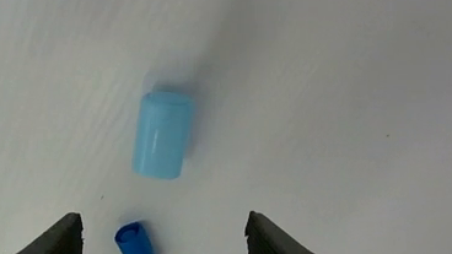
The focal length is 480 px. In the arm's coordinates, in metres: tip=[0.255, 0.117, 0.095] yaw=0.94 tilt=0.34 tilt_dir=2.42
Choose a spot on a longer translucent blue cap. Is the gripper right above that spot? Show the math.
Longer translucent blue cap: at (166, 112)
Spot straight below the gripper: (158, 120)
Gap right in the picture ≈ 0.004 m
Gap up in the picture ≈ 0.004 m
Picture right, in the arm's axes = (cos(yaw), sin(yaw)) = (cos(0.94), sin(0.94)) = (0.590, 0.808)
Picture up, in the arm's axes = (-sin(yaw), cos(yaw)) = (-0.808, 0.590)
Move = gap right · picture right + gap up · picture up = 0.004 · (0.590, 0.808) + 0.004 · (-0.808, 0.590) = (-0.001, 0.006) m
New position = tip + move = (0.255, 0.117) + (-0.001, 0.006) = (0.254, 0.123) m
Length of the move = √((-0.001)² + 0.006²) = 0.006 m
Lined up (within 0.02 m)? 0.006 < 0.02, so yes
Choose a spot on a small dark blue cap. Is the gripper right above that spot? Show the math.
Small dark blue cap: at (134, 241)
Spot straight below the gripper: (158, 120)
Gap right in the picture ≈ -0.014 m
Gap up in the picture ≈ -0.071 m
Picture right, in the arm's axes = (cos(yaw), sin(yaw)) = (cos(0.94), sin(0.94)) = (0.590, 0.808)
Picture up, in the arm's axes = (-sin(yaw), cos(yaw)) = (-0.808, 0.590)
Move = gap right · picture right + gap up · picture up = -0.014 · (0.590, 0.808) + (-0.071) · (-0.808, 0.590) = (0.049, -0.053) m
New position = tip + move = (0.255, 0.117) + (0.049, -0.053) = (0.304, 0.064) m
Length of the move = √(0.049² + (-0.053)²) = 0.072 m
Lined up (within 0.02 m)? 0.072 ≥ 0.02, so no
